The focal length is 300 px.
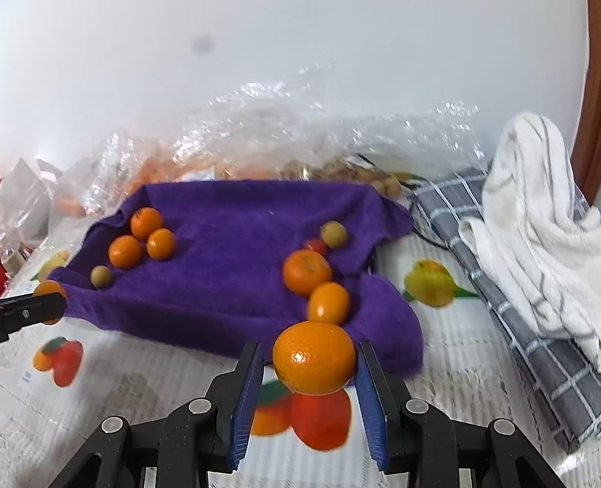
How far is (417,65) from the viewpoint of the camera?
1.150ft

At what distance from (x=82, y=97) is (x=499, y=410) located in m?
0.768

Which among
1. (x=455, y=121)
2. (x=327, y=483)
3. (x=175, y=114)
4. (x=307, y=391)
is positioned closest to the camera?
(x=307, y=391)

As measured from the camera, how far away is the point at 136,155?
40.5cm

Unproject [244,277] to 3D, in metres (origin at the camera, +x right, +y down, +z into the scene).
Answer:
(-0.053, 0.030, 0.275)

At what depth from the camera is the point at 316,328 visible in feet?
0.366

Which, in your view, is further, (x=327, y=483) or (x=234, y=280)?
(x=234, y=280)

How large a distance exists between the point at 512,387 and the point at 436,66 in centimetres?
41.1

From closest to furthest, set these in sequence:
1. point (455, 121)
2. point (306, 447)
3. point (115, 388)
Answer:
point (306, 447) → point (115, 388) → point (455, 121)

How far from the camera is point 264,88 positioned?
362 millimetres

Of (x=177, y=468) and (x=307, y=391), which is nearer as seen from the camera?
(x=177, y=468)

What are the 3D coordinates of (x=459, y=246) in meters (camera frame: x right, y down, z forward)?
(0.150, -0.001, 0.255)

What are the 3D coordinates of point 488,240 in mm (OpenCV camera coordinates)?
(167, -7, 228)

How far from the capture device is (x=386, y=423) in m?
0.066

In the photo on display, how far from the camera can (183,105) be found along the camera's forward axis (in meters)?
0.432

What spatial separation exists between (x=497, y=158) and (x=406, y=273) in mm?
199

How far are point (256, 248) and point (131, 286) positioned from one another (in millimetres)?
141

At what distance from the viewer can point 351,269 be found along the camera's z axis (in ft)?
0.832

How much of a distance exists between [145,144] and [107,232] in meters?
0.176

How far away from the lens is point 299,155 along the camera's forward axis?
36.1cm

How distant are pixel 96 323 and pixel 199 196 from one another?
0.207 meters

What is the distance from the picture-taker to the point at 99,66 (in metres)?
0.388

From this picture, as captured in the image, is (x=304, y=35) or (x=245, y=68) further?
(x=245, y=68)
